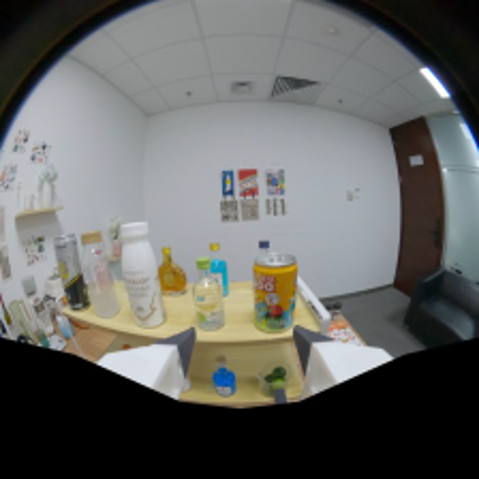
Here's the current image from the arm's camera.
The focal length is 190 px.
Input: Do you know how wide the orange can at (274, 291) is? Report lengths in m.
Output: About 0.048 m across.
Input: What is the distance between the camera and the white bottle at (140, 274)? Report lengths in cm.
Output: Estimated at 21.3 cm.
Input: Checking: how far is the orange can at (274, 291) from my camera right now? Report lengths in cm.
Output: Depth: 20.4 cm.
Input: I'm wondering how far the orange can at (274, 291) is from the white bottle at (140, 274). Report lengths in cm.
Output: Just about 16.8 cm.
